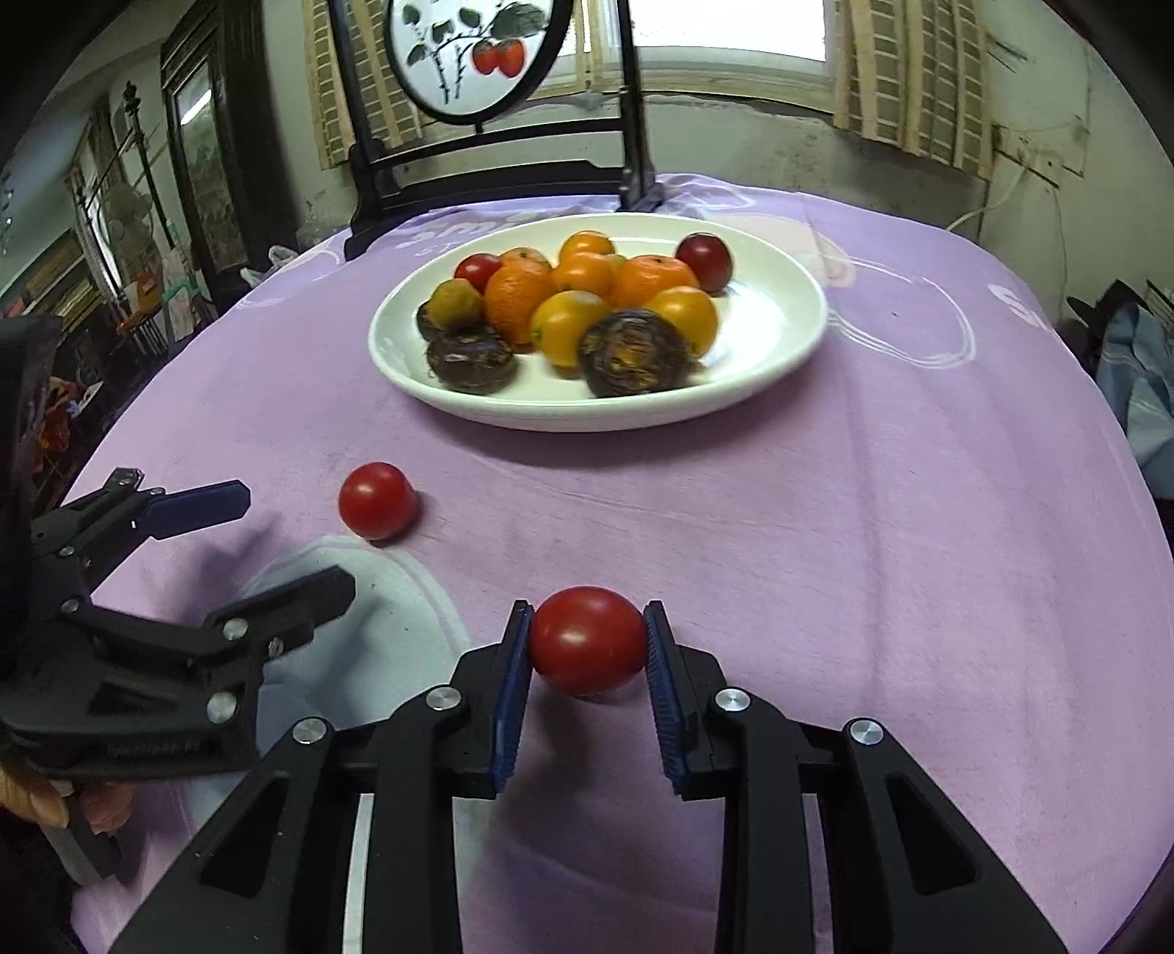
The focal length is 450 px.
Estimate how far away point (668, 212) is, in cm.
38.0
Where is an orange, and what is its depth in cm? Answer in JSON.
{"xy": [642, 276], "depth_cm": 21.0}
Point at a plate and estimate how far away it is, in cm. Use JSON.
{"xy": [772, 310], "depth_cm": 23.2}
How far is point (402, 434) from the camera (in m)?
0.206
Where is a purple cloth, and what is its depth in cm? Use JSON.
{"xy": [919, 534], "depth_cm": 14.1}
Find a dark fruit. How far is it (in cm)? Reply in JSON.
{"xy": [629, 352], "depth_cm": 16.7}
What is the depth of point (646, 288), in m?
0.209
